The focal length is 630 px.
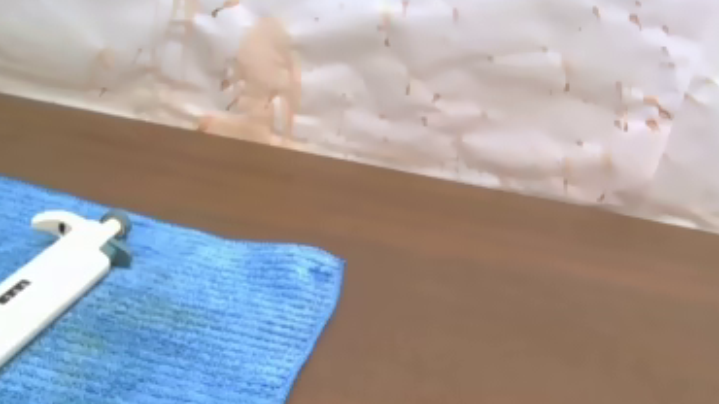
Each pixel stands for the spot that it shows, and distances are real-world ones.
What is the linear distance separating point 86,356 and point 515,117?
1.387 ft

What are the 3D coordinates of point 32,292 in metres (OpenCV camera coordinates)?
(-0.169, 0.048, 0.339)

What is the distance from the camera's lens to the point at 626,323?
17.55 inches

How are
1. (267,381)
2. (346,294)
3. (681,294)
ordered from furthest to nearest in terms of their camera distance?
(681,294) → (346,294) → (267,381)

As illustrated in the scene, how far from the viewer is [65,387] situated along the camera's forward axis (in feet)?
1.03

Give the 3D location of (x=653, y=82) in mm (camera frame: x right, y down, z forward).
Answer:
(275, -111, 572)

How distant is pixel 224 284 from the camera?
0.41m

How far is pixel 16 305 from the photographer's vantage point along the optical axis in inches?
12.94

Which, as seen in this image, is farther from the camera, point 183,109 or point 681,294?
point 183,109

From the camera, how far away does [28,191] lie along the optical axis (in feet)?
1.52

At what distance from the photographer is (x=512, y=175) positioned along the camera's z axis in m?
0.62

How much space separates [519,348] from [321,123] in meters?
0.31

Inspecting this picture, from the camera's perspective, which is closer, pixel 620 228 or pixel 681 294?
pixel 681 294

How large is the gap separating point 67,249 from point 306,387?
0.16m

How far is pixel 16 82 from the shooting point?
622 mm

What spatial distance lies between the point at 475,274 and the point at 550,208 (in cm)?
16.6

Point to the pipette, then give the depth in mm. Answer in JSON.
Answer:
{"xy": [18, 298], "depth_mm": 333}

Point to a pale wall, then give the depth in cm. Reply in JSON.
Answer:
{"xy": [583, 28], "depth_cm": 55.9}

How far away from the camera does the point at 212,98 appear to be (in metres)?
0.61

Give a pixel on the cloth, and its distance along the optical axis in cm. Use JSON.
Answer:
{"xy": [193, 360], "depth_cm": 34.3}
